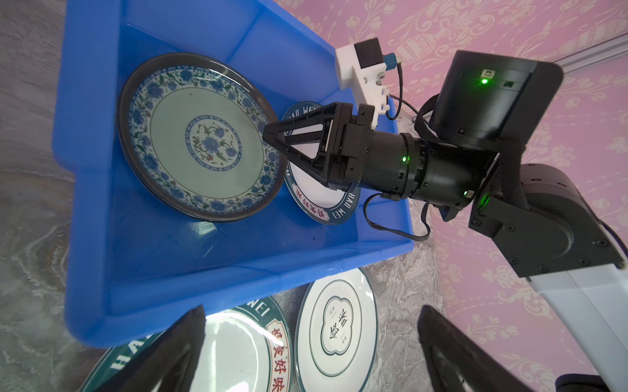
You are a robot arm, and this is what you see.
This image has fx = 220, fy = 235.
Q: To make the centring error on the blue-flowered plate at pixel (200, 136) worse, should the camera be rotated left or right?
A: right
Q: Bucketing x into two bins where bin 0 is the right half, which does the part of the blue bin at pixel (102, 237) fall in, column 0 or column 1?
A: column 1
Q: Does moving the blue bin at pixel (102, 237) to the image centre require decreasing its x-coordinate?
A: no
